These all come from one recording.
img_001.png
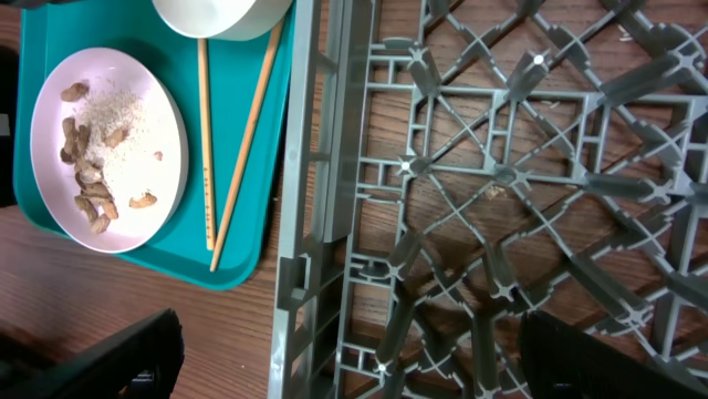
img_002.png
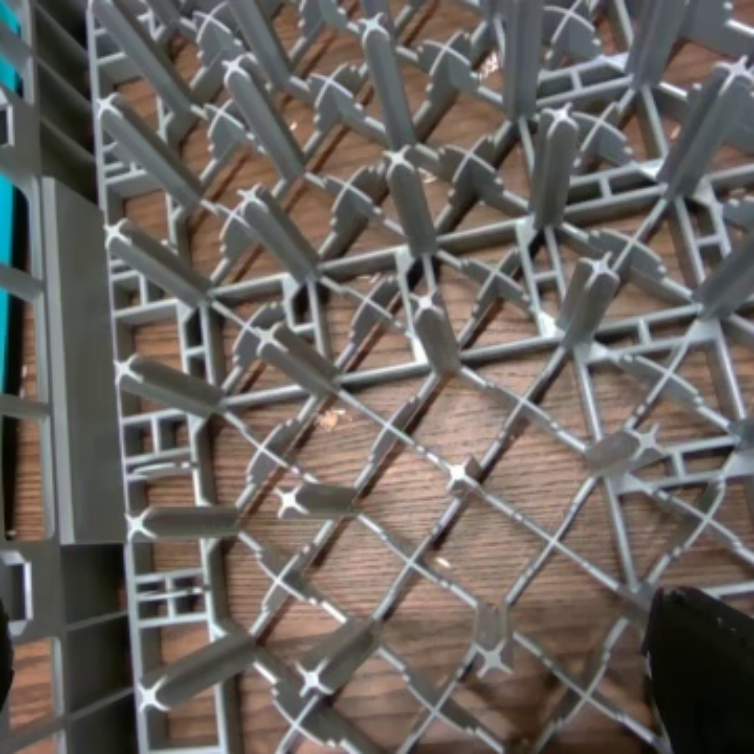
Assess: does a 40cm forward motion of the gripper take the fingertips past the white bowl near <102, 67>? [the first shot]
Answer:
yes
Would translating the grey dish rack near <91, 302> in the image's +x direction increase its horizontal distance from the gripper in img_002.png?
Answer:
no
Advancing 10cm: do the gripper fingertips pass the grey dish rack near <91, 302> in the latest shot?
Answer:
no
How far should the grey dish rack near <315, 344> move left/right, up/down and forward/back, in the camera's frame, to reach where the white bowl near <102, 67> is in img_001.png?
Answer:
left by 21.0cm / up by 22.2cm / forward by 9.2cm
